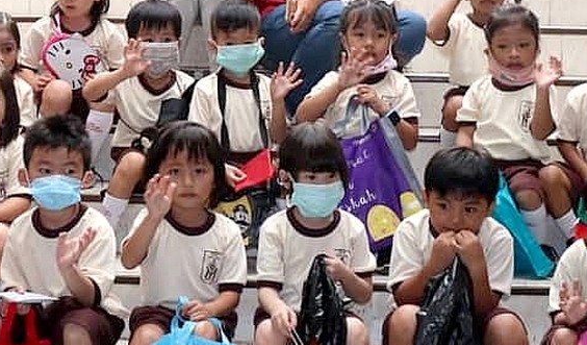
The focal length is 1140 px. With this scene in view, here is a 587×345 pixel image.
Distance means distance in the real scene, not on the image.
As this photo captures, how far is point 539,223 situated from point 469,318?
0.92 metres

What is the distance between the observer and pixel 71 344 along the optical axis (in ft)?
11.0

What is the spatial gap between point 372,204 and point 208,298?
0.73 meters

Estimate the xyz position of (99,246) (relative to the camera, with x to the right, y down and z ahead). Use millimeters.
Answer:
(-601, 229, 3535)

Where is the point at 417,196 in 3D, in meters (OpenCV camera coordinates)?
(0.44, 0.08, 4.02)

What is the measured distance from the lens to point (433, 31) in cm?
477

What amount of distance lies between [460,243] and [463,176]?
23 cm

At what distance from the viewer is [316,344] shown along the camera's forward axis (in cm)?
325

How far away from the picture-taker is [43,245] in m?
3.56

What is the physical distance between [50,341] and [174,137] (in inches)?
28.5

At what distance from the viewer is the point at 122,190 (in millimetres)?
4046

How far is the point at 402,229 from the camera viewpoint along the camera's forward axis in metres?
3.55

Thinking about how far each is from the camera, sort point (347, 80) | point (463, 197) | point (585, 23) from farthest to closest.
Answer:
point (585, 23) > point (347, 80) > point (463, 197)

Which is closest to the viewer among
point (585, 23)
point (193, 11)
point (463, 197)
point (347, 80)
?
point (463, 197)

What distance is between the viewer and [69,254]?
131 inches

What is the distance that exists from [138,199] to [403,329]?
128 cm

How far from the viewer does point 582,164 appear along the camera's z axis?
13.6 feet

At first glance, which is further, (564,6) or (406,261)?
(564,6)

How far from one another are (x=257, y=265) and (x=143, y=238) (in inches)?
14.7

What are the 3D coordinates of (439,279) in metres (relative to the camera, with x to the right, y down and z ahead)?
(0.42, 0.31, 3.27)

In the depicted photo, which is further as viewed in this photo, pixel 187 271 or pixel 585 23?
pixel 585 23

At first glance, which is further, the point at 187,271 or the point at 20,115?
the point at 20,115

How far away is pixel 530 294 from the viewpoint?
12.6 feet
